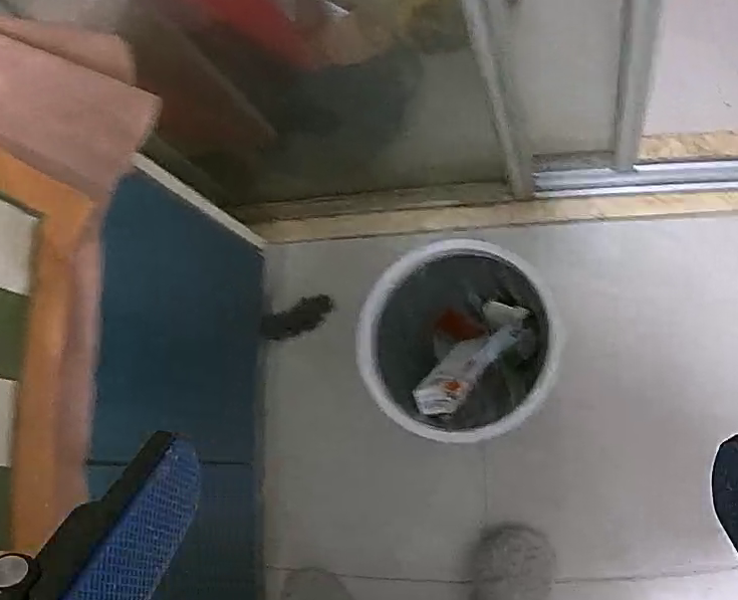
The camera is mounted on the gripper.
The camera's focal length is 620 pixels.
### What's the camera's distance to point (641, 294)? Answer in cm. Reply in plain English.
Point (641, 294) sits about 96.0 cm away.

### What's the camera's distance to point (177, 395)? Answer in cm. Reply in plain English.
Point (177, 395) sits about 80.6 cm away.

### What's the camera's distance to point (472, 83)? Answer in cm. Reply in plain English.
Point (472, 83) sits about 74.4 cm away.

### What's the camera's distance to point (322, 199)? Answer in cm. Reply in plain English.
Point (322, 199) sits about 113.5 cm away.

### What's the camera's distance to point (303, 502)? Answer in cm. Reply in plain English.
Point (303, 502) sits about 101.8 cm away.

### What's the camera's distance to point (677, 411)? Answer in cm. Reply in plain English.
Point (677, 411) sits about 89.7 cm away.

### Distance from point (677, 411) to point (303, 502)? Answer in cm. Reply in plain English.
I'd say 63.2 cm.

